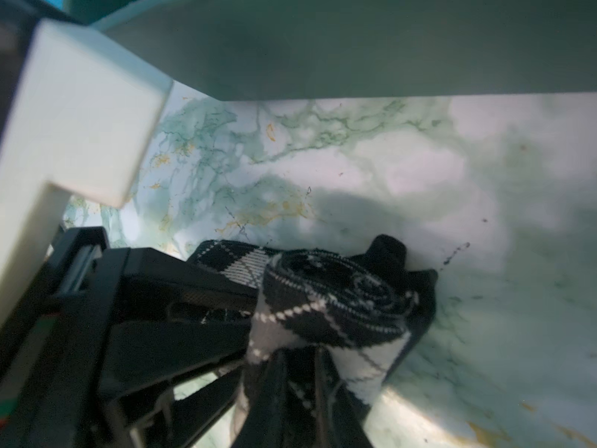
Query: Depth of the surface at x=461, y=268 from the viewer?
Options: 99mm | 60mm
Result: 99mm
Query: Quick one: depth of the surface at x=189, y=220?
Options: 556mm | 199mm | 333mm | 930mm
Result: 199mm
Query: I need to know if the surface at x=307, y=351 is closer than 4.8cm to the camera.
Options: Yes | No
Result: No
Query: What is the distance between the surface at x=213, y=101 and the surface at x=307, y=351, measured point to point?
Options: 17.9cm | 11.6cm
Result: 17.9cm
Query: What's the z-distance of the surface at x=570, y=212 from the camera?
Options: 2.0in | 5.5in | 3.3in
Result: 3.3in
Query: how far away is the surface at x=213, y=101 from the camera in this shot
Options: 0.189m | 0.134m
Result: 0.189m
